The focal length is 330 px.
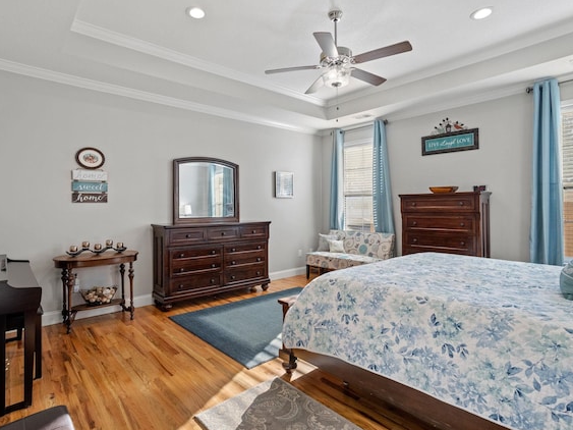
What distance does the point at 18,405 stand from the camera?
201 centimetres

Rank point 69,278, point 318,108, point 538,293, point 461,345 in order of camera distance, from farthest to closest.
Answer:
point 318,108 → point 69,278 → point 538,293 → point 461,345

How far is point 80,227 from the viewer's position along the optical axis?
12.0 feet

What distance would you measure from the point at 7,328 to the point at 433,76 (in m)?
5.03

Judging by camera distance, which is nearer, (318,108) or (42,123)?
(42,123)

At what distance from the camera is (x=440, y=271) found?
2510 mm

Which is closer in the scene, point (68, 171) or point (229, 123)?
point (68, 171)

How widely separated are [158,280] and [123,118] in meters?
2.02

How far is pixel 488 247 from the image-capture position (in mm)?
4293

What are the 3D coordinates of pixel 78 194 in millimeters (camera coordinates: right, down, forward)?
(-2325, -234, 3644)

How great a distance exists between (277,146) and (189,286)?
2.78 meters

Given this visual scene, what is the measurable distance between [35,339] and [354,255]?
418cm

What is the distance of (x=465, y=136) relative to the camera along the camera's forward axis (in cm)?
456

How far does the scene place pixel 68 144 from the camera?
3577 millimetres

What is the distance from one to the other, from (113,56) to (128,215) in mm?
1773

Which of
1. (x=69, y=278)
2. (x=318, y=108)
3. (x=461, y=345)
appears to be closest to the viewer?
(x=461, y=345)

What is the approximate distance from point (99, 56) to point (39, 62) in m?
0.61

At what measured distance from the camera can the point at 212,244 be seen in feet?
14.4

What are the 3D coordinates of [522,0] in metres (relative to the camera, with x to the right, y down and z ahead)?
(1.95, -1.77, 2.85)

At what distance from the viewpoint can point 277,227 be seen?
574 centimetres

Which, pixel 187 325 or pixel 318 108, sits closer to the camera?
pixel 187 325

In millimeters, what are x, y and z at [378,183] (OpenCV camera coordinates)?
(1461, -498, 5427)

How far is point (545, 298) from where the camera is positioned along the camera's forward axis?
185cm
